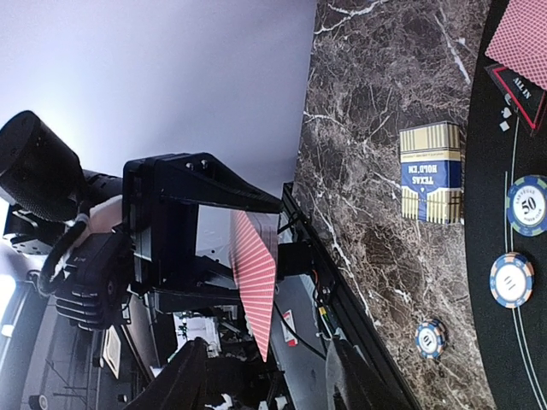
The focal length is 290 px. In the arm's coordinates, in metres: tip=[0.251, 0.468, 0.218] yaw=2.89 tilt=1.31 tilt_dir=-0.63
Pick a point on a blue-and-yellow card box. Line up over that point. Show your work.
Blue-and-yellow card box: pixel (430, 147)
Where the gripper would land: (534, 268)
Gap right in the picture ≈ -0.103 m
Gap up in the picture ≈ 0.091 m
Picture right, in the arm's axes = (cos(yaw), sin(yaw)) = (cos(2.89), sin(2.89)) = (-0.969, 0.249)
Picture up, in the arm's axes = (-sin(yaw), cos(yaw)) = (-0.249, -0.969)
Move = gap right · picture right + gap up · picture up = -0.103 · (-0.969, 0.249) + 0.091 · (-0.249, -0.969) = (0.077, -0.114) m
New position = tip + move = (0.251, 0.468) + (0.077, -0.114) = (0.328, 0.354) m
Distance to move = √(0.077² + (-0.114)²) = 0.138 m
Lined up to begin with (within 0.02 m)? 0.138 ≥ 0.02, so no
